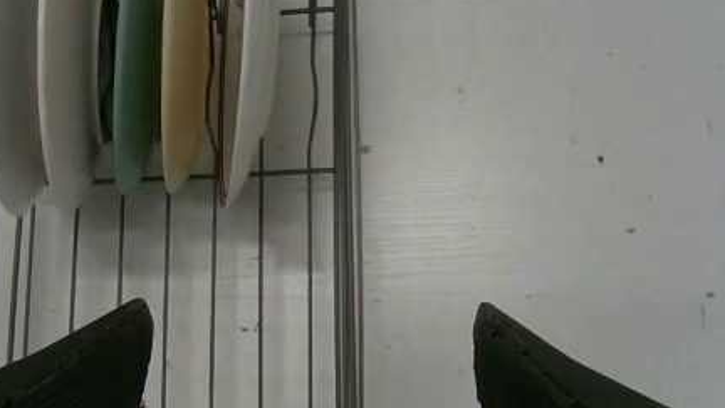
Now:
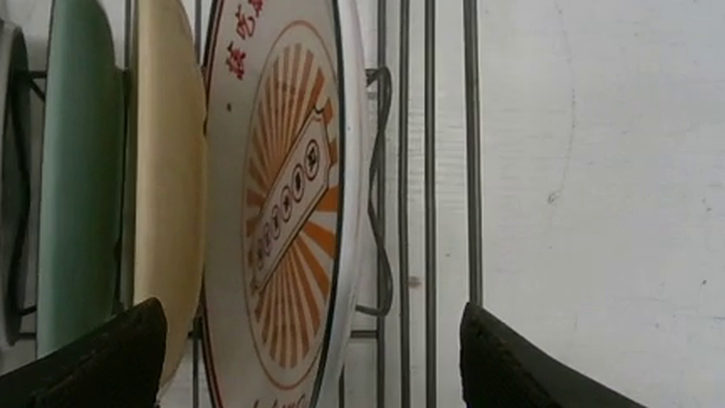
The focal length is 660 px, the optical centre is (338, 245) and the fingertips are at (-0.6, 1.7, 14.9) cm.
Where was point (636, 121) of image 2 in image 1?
[520, 38]
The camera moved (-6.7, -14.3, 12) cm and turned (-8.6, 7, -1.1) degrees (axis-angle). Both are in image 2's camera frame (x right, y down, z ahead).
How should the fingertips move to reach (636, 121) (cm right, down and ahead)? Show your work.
Match in image 1: (520, 38)
Lens distortion: small
Without the rotation = (520, 38) rotated by (8.6, -7, 1.1) degrees = (449, -67)
Shift in y = -67 − 121 = -188 px
Pixels from centre = -67 − 245 = -312 px
Depth = (focal length × move down − pixels from centre × move ahead) / shift = (660 × (-14.3) − (-312) × 12) / (-188) = (-9438 − (-3744)) / (-188) = -5694 / (-188) = 30.3 cm
Right of the camera = (x − centre x) × depth / focal length = (636 − 338) × 30.3 / 660 = 13.7 cm
Down from the camera = (y − centre y) × depth / focal length = (121 − 245) × 30.3 / 660 = -5.7 cm
From the fingertips = (right, down, depth) − fingertips = (13.7, -5.7, 30.3) − (-0.6, 1.7, 14.9) = (14.3, -7.4, 15.4) cm
Is that point where the fingertips would close? no
